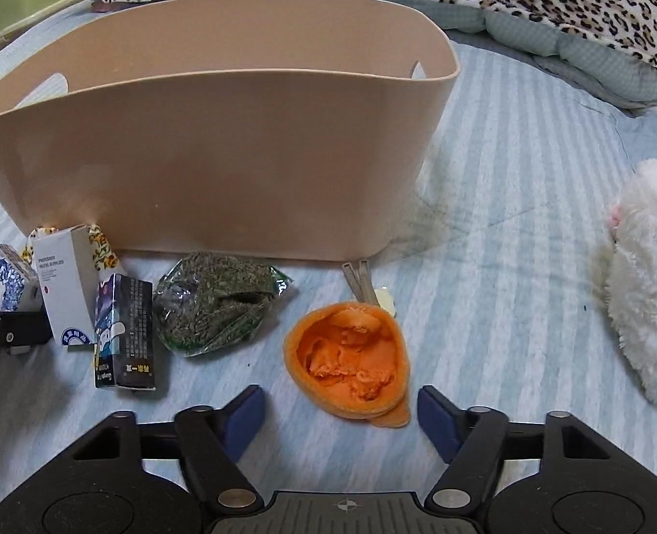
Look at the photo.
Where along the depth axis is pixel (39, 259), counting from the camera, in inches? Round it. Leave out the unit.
6
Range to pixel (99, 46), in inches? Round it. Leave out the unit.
10
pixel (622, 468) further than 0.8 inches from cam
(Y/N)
Y
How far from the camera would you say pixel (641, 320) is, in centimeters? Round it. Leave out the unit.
15
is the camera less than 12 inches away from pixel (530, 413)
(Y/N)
Y
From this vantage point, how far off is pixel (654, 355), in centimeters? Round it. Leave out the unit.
15
